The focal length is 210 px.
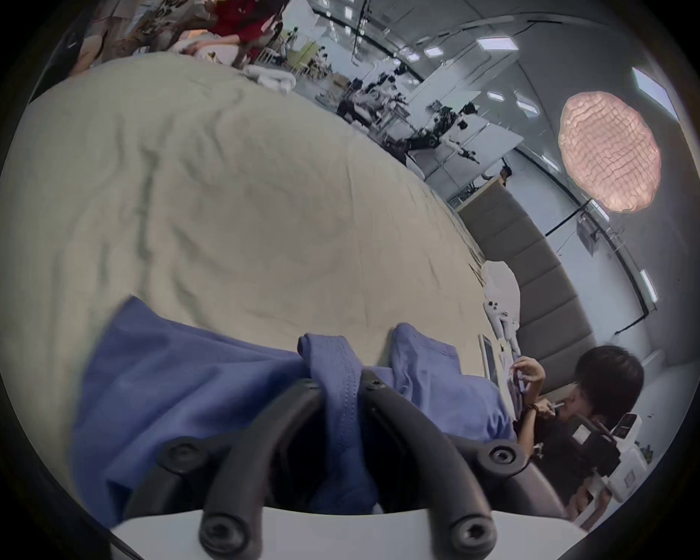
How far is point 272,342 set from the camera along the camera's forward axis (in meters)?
0.15

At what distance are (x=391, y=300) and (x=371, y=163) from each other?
1.561ft

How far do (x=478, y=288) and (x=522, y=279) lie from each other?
36.3cm

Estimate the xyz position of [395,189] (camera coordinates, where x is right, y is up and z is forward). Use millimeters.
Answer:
(132, 262, 564)

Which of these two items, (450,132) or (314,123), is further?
(450,132)

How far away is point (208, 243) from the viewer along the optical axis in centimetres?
14.9

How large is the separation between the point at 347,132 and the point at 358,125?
2.88 meters

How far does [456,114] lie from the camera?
5.911 ft

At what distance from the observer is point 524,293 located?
0.71 meters

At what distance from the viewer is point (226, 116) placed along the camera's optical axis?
253 mm

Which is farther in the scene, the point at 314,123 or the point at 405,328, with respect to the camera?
the point at 314,123

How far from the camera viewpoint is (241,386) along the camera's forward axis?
4.06 inches

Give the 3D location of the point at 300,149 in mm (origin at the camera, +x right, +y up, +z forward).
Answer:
(-92, 243, 338)

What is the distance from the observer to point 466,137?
2.64 meters

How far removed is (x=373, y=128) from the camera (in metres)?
3.43

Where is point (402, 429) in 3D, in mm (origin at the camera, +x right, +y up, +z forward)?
(18, -51, 59)

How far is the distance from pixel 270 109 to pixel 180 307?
0.51 metres

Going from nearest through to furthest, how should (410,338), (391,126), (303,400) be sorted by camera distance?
1. (303,400)
2. (410,338)
3. (391,126)

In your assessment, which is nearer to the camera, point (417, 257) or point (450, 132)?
point (417, 257)

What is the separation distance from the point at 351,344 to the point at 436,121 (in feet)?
9.90

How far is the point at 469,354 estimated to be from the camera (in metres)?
0.35

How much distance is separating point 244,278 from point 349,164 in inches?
15.77

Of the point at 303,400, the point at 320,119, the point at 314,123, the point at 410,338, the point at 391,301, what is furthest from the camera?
the point at 320,119
